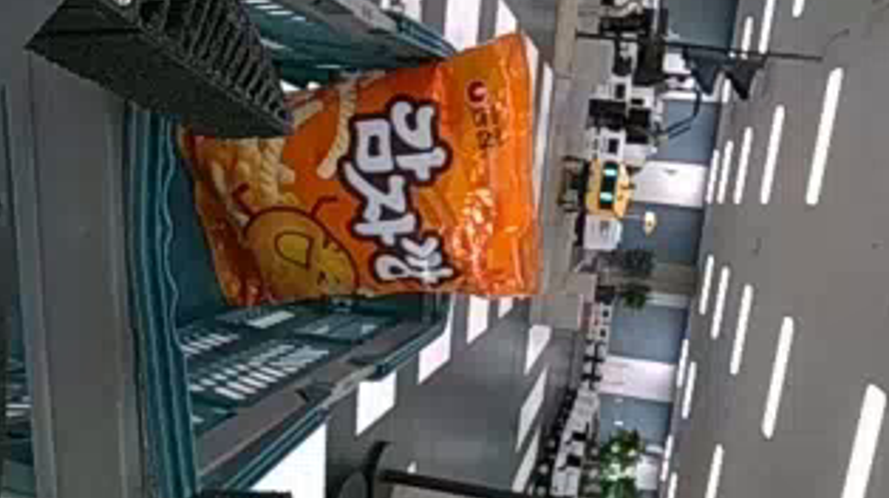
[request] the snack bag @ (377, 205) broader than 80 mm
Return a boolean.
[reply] True
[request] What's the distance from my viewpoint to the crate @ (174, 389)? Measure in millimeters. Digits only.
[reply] 192
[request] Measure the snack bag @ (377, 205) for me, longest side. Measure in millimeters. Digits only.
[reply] 220
